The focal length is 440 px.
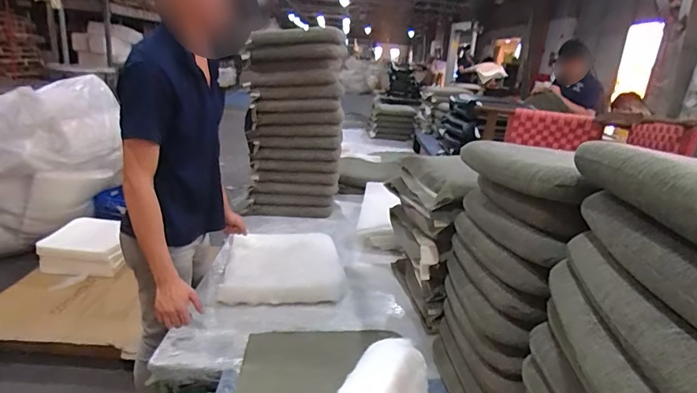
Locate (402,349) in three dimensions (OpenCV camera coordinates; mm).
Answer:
(75, 214, 611)

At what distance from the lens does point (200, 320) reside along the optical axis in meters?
1.354

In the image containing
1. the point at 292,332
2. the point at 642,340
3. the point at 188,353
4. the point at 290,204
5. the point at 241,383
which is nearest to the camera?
the point at 642,340

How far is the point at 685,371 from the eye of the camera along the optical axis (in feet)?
1.287

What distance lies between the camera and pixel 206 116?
3.977 feet

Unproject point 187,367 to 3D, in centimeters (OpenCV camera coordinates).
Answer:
(-42.3, 44.8, 114.8)

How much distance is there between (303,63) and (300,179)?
22.47 inches

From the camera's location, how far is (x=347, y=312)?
4.674ft

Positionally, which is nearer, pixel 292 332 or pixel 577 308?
pixel 577 308

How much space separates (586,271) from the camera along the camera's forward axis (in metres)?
0.599

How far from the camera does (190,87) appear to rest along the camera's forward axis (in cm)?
117.2

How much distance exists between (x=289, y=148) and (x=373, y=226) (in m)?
0.624

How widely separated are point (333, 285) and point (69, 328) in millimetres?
1539

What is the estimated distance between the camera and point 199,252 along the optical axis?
1.553 metres

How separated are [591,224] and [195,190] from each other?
1033mm

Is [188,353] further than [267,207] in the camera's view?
No

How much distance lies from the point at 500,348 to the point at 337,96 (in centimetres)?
150.5

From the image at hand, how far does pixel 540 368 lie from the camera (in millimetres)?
725

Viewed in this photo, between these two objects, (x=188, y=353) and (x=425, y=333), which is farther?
(x=425, y=333)

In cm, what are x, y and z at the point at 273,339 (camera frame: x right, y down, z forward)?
(-21.5, 41.2, 126.1)

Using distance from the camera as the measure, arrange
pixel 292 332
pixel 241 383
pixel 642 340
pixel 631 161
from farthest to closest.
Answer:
pixel 292 332, pixel 241 383, pixel 631 161, pixel 642 340

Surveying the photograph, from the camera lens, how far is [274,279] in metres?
1.514

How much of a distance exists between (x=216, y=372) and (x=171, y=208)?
473mm
